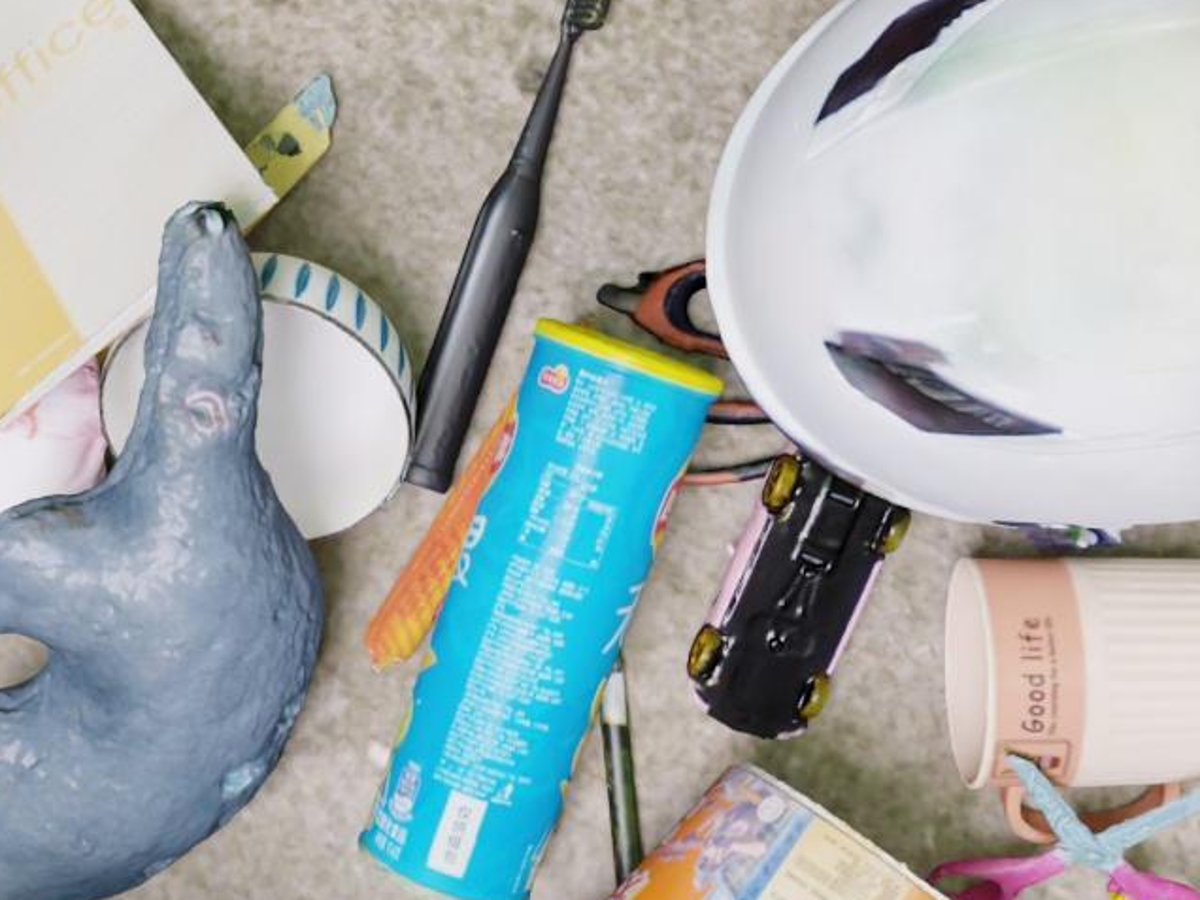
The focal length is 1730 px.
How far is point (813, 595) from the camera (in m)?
0.639
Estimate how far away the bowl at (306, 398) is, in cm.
65.7
